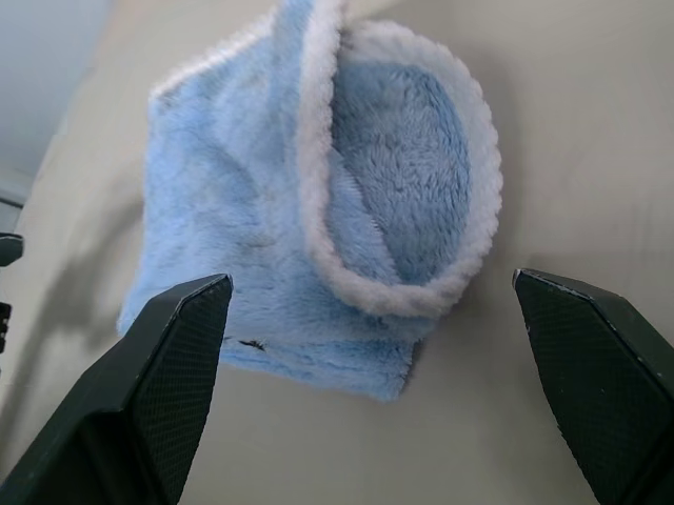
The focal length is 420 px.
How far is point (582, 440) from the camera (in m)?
0.074
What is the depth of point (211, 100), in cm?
17.8
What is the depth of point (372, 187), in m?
0.121
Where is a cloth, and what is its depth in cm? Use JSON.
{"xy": [321, 163], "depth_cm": 11.4}
